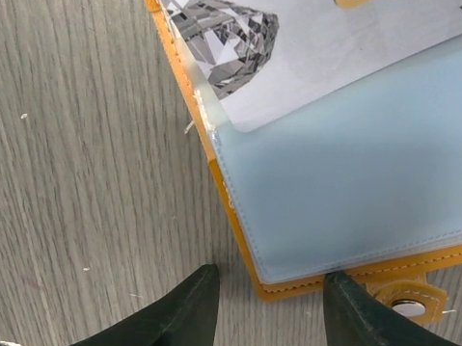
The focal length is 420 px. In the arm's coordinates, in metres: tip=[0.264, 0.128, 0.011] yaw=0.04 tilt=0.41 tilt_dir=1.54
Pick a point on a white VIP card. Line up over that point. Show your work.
White VIP card: pixel (285, 43)
Spot straight below the gripper: (268, 275)
Gap right in the image ≈ 0.004 m
Gap up in the image ≈ 0.077 m
Image right, in the arm's axes = (cos(yaw), sin(yaw)) = (cos(0.04), sin(0.04)) = (0.999, 0.040)
Image up, in the arm's axes = (-sin(yaw), cos(yaw)) = (-0.040, 0.999)
Move = gap right × image right + gap up × image up = 0.004 × (0.999, 0.040) + 0.077 × (-0.040, 0.999) = (0.001, 0.077) m
Target = tip + move = (0.264, 0.128) + (0.001, 0.077) = (0.265, 0.205) m
Distance to move = √(0.001² + 0.077²) = 0.077 m
Lined up to begin with (within 0.02 m)? 0.077 ≥ 0.02, so no
